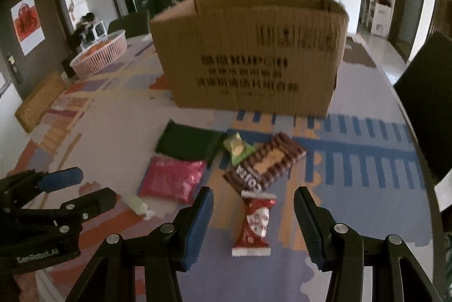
How big is the brown biscuit pack along its longest side?
A. 7.3 inches
B. 1.7 inches
C. 3.6 inches
Answer: C
Looking at this photo, what's the depth of the large cardboard box?
A. 7.7 inches
B. 11.8 inches
Answer: A
